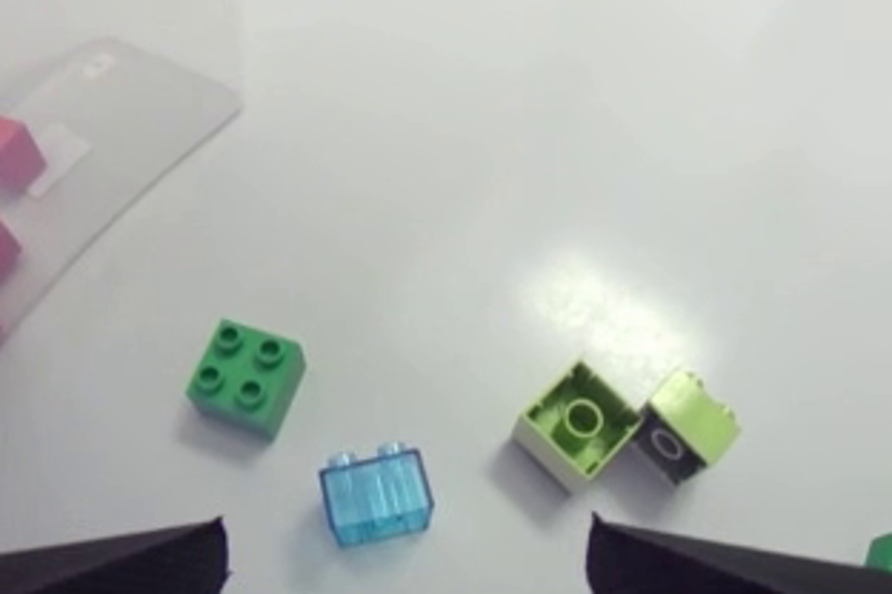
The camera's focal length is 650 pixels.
1. Tell me how wide the dark green brick located at <250, 372> is. Report lengths in mm. A rough figure will do. Answer in JSON.
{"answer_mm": 36}
2. depth of the dark green brick located at <250, 372>
Report lengths in mm. A rough figure will do. Answer in JSON.
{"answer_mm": 219}
3. how far is it the table located at <807, 218> to the blue brick located at <378, 492>
Report lengths in mm. A rough figure will do. Answer in JSON.
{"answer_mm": 254}
